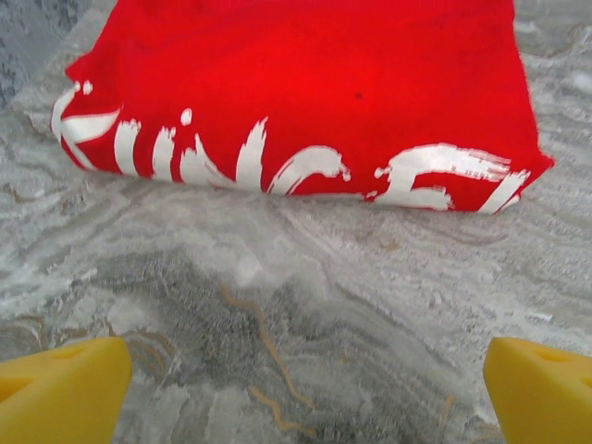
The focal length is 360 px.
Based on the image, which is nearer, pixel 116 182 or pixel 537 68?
pixel 116 182

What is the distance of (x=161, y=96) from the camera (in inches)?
6.34

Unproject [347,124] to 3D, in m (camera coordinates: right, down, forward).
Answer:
(0.020, -0.041, 0.153)

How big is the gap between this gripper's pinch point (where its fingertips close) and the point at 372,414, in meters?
0.057

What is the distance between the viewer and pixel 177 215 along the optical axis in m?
0.181

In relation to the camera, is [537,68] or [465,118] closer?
[465,118]

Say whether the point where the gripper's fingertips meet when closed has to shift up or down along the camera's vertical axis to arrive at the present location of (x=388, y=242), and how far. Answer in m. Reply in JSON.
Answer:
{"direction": "up", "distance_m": 0.026}

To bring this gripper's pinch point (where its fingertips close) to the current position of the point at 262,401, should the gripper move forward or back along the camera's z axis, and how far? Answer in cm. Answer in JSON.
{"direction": "forward", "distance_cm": 4.1}

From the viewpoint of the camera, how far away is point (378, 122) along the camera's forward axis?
15.1 centimetres

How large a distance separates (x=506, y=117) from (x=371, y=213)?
0.070m

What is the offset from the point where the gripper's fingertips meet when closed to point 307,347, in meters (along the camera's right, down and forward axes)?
(0.001, 0.015, 0.051)

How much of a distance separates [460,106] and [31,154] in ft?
0.754

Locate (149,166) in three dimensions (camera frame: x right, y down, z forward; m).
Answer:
(-0.073, -0.027, 0.174)

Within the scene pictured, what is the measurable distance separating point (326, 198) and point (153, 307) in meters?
0.094

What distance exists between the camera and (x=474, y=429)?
0.126 meters

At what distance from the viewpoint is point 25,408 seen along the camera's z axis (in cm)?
6.2

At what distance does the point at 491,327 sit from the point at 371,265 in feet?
0.177

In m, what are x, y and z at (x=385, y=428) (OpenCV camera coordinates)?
(0.030, 0.073, 0.128)

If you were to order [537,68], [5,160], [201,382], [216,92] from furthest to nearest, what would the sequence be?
1. [537,68]
2. [5,160]
3. [216,92]
4. [201,382]

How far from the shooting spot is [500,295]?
0.153 metres

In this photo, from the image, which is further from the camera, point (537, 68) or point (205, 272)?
point (537, 68)

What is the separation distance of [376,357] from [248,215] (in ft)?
0.287

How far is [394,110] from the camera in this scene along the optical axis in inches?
5.97

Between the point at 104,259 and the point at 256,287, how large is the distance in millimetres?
74

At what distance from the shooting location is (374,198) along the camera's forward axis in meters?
0.168

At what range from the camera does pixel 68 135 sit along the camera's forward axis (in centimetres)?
16.7

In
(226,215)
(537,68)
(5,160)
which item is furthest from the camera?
(537,68)
